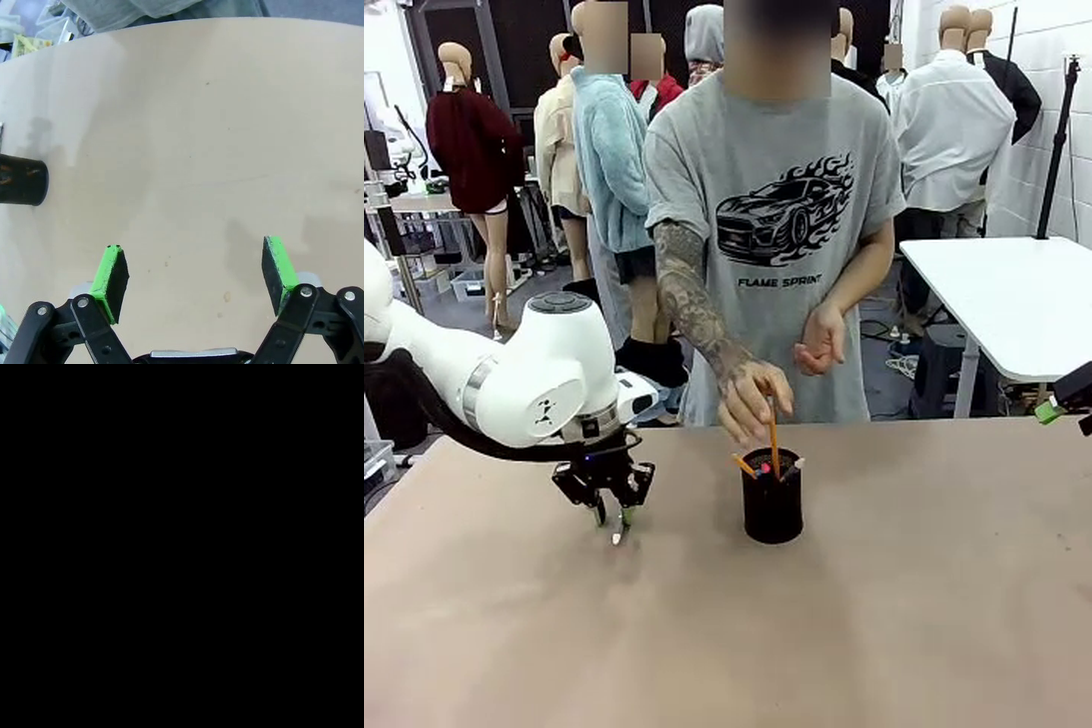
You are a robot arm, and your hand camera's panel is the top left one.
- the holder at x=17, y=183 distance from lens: 36.9cm
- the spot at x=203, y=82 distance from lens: 29.7cm
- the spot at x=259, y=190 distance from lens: 25.6cm
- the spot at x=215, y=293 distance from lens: 26.5cm
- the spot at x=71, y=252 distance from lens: 37.4cm
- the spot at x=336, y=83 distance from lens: 22.6cm
